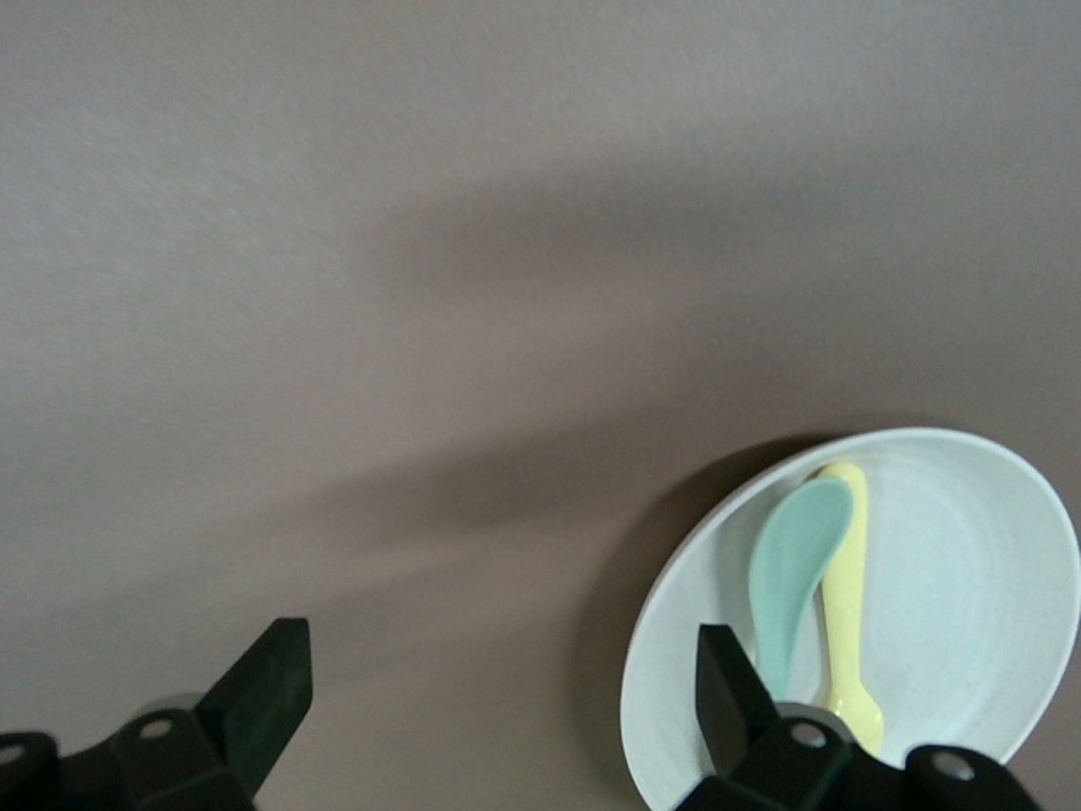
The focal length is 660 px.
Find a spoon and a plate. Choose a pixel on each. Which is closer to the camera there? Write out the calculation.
Spoon: at (804, 527), depth ≈ 24.2 cm
Plate: at (973, 575), depth ≈ 27.6 cm
Compare the depths: 24.2 < 27.6
Closer: spoon
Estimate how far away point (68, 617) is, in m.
0.217
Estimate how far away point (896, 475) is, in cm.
25.7
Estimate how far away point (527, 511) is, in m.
0.239
